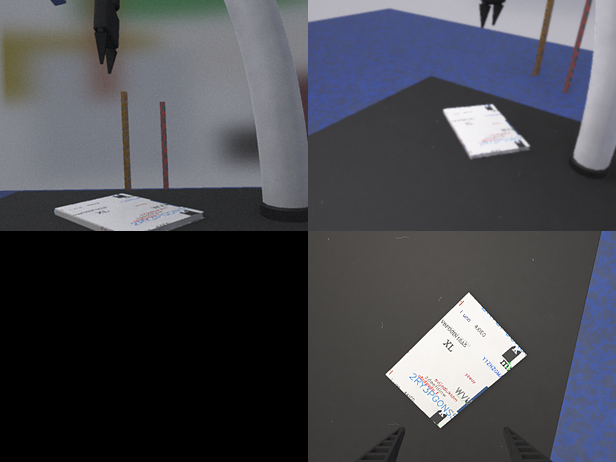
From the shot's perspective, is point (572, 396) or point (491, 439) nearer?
point (491, 439)

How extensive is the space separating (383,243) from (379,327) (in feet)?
0.492

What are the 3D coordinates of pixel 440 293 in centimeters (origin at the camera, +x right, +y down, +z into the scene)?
(-4.0, -9.7, 38.7)

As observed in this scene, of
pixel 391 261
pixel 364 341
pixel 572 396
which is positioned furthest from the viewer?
pixel 572 396

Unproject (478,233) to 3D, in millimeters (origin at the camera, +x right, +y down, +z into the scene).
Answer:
(29, -192, 361)

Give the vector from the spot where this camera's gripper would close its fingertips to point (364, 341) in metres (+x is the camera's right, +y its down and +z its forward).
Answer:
(-0.185, -0.068, 0.268)

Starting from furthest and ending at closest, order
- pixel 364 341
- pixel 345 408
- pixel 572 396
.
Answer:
1. pixel 572 396
2. pixel 345 408
3. pixel 364 341

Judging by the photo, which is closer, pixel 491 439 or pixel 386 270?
pixel 386 270

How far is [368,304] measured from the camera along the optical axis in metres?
0.401

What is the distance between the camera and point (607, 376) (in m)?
1.275

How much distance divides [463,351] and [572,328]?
7.83 inches

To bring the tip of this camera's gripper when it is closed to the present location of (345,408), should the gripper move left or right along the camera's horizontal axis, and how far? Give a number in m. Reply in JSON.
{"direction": "left", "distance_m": 0.241}

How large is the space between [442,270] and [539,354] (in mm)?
233

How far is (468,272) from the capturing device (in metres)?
0.376

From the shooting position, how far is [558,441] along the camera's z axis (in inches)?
54.47

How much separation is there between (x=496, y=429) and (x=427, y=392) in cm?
15.9

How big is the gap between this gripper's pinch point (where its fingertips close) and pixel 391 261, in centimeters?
33.7

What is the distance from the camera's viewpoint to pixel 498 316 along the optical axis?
386mm

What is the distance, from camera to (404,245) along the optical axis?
14.75 inches

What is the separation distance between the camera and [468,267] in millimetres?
374

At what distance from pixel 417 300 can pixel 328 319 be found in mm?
181

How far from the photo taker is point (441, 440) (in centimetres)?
44.7

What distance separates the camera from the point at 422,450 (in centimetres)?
45.6

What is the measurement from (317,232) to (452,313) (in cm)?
28.1

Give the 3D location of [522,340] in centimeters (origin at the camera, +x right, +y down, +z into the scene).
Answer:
(11.2, -1.1, 39.2)

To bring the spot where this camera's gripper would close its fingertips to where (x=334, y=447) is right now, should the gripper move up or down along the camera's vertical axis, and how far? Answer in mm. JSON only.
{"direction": "down", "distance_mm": 165}

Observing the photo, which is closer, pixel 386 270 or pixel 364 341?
pixel 386 270
